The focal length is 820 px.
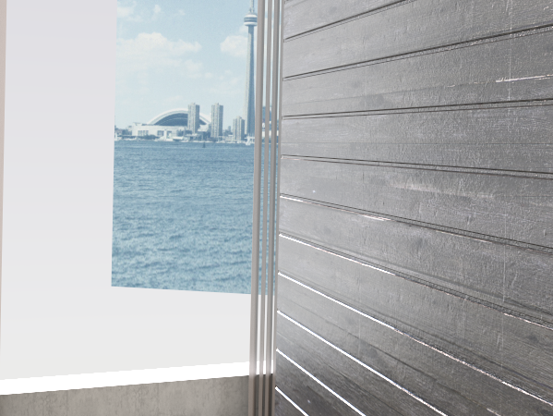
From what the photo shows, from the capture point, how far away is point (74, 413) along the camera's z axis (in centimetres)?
307

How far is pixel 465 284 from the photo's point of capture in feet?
5.36

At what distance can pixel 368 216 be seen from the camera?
205 cm

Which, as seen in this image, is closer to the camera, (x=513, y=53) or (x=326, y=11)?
(x=513, y=53)

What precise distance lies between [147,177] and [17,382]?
30696 mm

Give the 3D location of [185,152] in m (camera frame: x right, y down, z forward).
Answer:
(-3.69, -2.27, 33.09)

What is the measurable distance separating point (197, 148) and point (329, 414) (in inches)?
1220

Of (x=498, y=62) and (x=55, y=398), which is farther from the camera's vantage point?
(x=55, y=398)

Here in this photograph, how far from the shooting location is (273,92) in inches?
123

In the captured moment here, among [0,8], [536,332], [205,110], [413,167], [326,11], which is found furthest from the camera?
[205,110]

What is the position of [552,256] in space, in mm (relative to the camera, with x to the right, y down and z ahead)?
(464, 81, 1377)

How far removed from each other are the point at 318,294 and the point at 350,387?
312mm

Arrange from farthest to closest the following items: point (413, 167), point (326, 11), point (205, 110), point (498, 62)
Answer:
point (205, 110) → point (326, 11) → point (413, 167) → point (498, 62)

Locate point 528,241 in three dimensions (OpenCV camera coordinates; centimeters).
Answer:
(44, 6, 144)

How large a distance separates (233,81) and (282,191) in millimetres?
30305

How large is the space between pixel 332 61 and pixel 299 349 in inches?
34.7

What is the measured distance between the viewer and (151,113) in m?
33.2

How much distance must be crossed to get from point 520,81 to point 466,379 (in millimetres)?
597

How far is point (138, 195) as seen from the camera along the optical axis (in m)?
33.6

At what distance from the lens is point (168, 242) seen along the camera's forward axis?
33.5 metres

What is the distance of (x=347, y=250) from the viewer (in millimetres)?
2178

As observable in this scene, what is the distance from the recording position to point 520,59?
4.75 ft
